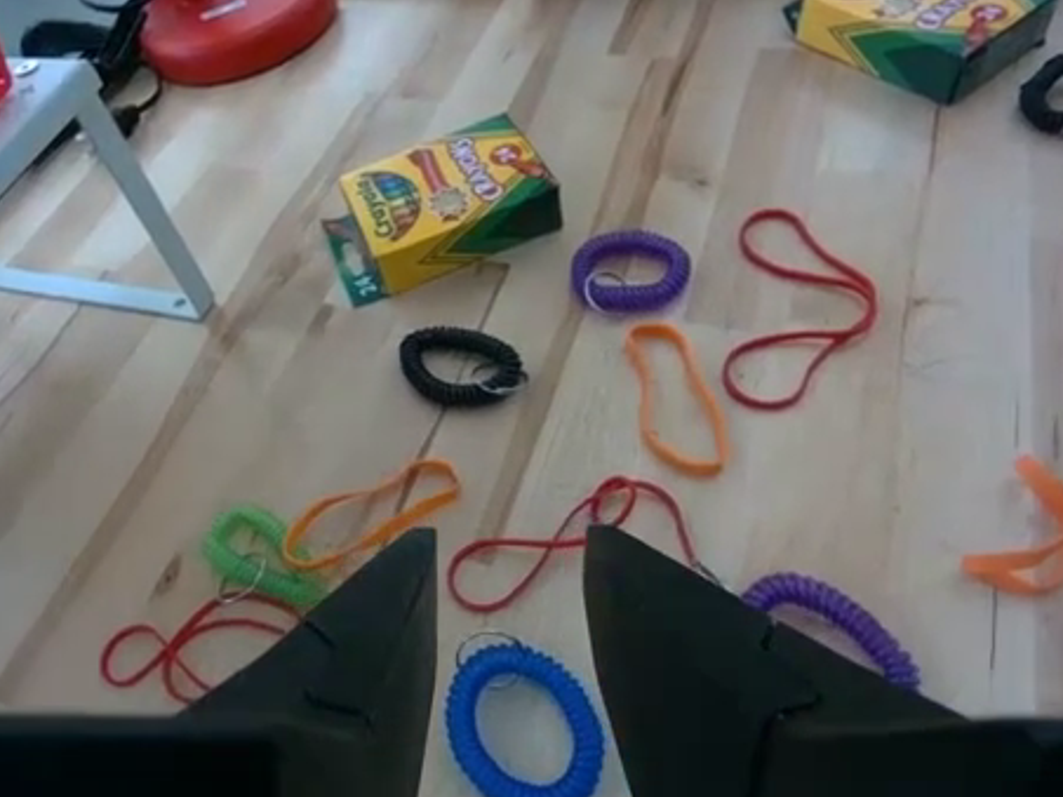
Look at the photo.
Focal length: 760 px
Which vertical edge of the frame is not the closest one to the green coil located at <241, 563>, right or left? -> right
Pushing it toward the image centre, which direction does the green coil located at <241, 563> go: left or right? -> right
